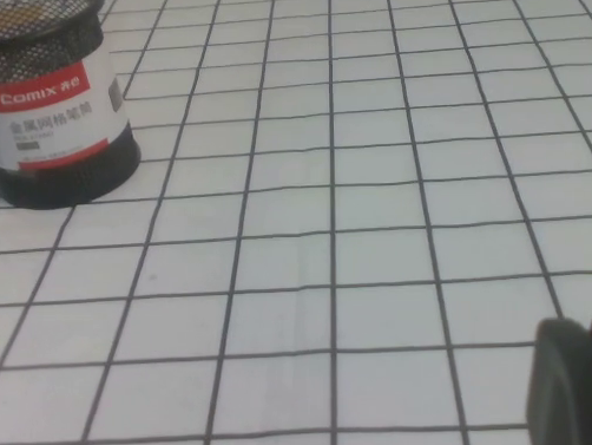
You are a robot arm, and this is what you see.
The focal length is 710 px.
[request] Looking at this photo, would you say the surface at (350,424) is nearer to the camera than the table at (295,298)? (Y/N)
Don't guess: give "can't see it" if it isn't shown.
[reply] Y.
